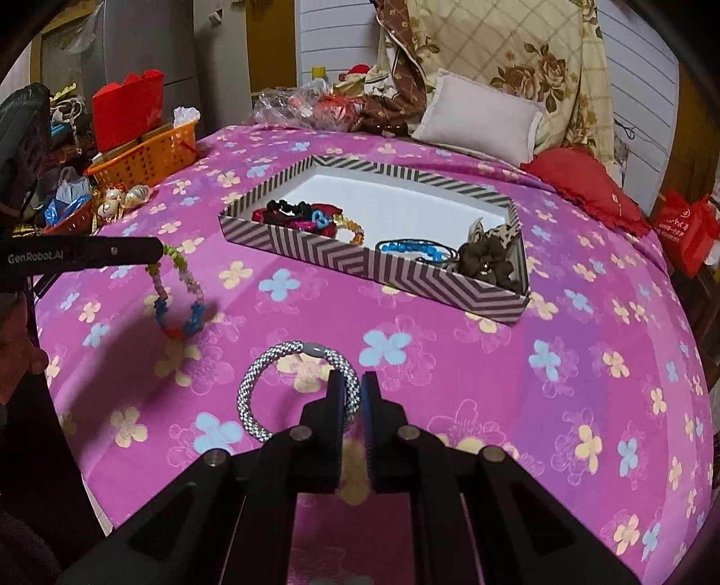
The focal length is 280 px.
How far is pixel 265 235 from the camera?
0.266 metres

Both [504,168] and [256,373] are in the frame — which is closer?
[256,373]

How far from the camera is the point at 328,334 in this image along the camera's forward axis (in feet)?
0.702

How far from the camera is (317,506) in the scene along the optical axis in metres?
0.128

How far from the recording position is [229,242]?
303mm

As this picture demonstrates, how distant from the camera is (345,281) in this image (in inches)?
10.02

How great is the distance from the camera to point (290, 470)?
64 mm

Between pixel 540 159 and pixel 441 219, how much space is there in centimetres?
61.3

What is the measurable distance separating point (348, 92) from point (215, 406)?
116.2 centimetres

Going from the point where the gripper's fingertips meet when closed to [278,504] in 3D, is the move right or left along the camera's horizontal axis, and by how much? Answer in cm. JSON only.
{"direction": "left", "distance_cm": 1.7}

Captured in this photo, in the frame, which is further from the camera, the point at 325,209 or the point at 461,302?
the point at 325,209

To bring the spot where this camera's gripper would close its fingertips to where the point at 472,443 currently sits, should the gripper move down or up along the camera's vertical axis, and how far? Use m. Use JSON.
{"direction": "down", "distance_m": 0.052}

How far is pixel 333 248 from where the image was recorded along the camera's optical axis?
241mm

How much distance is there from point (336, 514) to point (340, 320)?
0.146m

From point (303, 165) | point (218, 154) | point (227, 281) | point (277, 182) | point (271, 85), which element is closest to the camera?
point (227, 281)

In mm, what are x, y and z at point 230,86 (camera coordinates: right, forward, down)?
(-710, 1157, -1346)

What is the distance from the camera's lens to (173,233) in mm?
330

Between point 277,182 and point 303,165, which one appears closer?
point 277,182

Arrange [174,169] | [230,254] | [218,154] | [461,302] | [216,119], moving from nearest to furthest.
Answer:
[461,302], [230,254], [174,169], [218,154], [216,119]

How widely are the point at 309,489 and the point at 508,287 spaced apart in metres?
0.225

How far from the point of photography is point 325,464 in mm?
70

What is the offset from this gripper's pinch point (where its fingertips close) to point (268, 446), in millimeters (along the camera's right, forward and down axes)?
(-24, -58, 4)

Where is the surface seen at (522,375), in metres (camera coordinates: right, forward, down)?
(0.140, 0.183, 0.054)

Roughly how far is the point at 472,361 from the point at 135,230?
514mm

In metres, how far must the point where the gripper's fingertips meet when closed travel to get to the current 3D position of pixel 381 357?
0.074

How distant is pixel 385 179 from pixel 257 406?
0.368 m

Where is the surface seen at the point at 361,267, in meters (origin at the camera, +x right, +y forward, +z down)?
(0.013, 0.245, -0.036)
